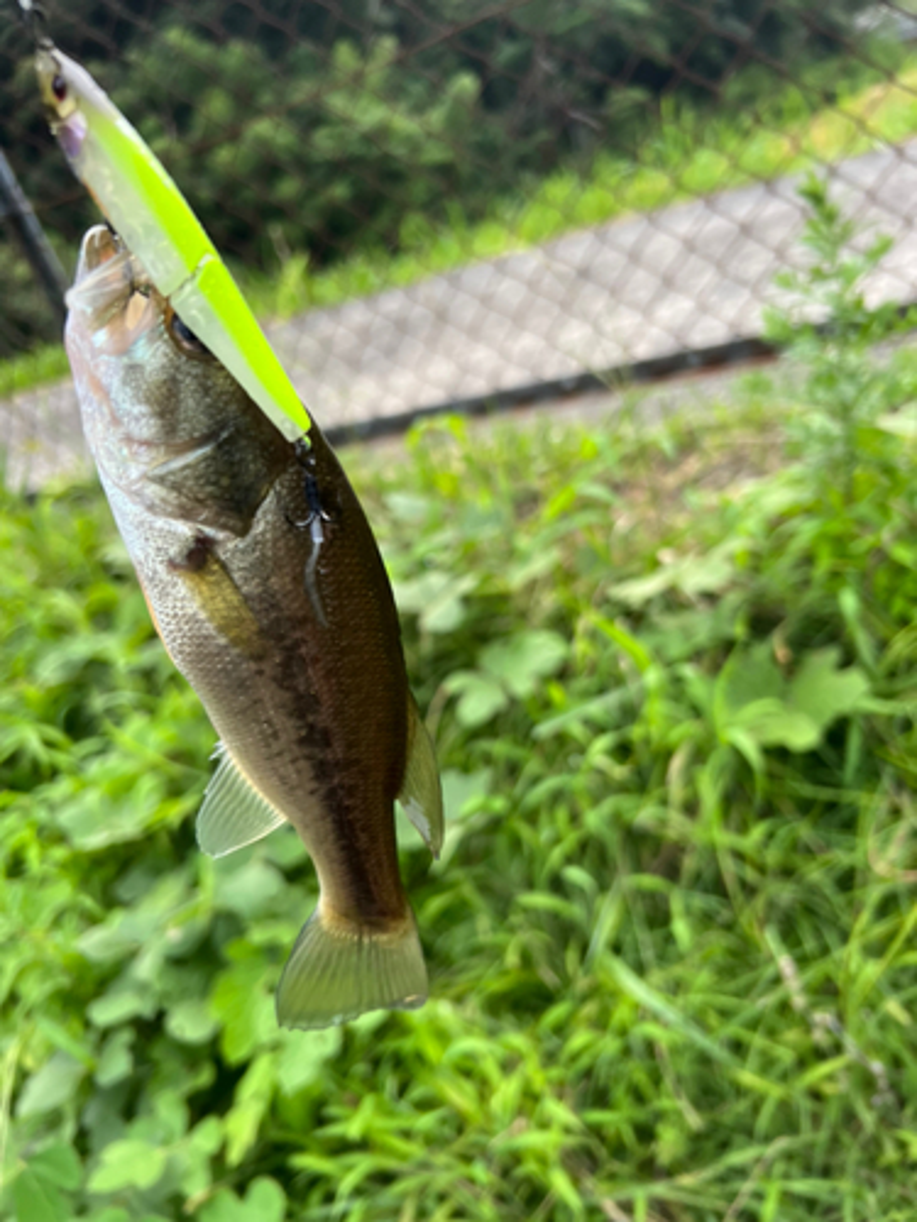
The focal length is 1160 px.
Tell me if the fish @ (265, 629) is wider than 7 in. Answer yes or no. no
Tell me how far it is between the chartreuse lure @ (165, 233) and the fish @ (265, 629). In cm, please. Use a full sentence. Measured point to point, the chartreuse lure @ (165, 233) and the fish @ (265, 629) are 13.5 cm apart.
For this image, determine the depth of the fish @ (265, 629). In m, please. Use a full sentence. The estimated depth of the fish @ (265, 629) from the camera is 0.359 m.
